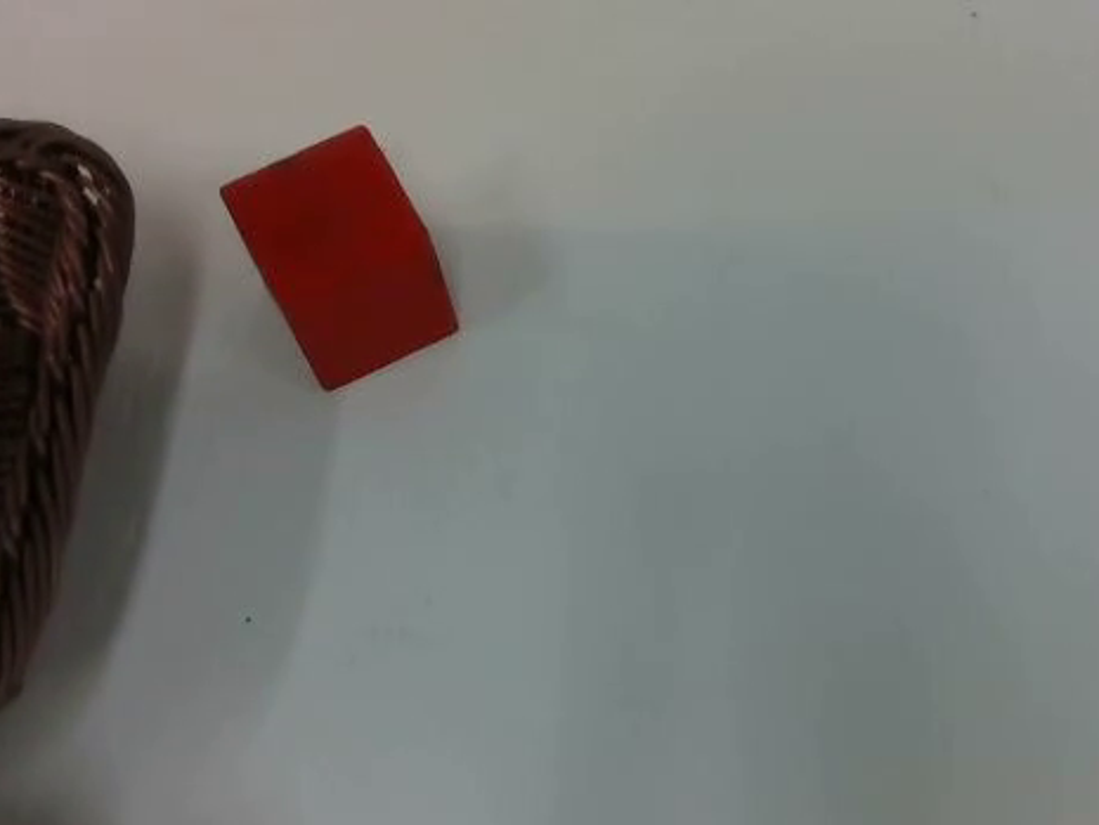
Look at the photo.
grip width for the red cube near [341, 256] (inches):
1.9
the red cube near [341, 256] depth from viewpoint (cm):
42.3
